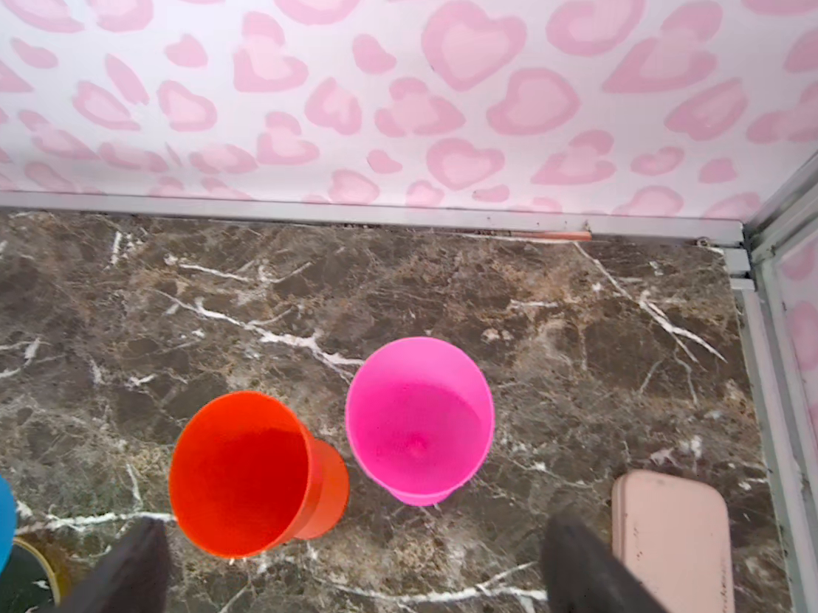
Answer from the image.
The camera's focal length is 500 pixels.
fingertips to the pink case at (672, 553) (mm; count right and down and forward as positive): 228, 239, 161
